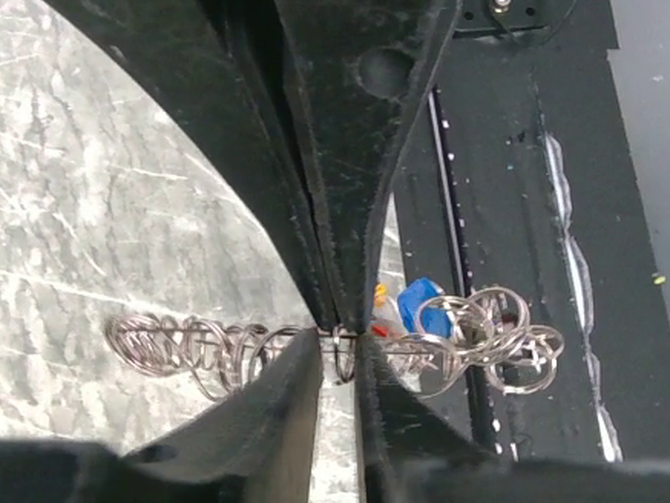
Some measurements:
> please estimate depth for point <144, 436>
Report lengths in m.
0.324 m
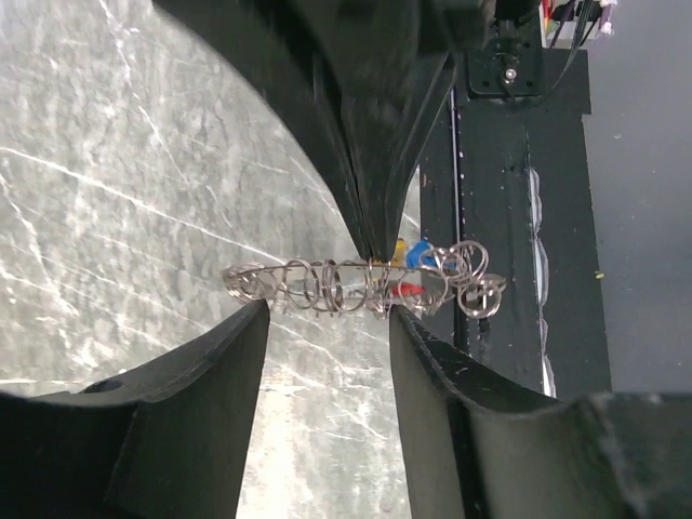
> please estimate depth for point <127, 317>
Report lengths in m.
0.367 m
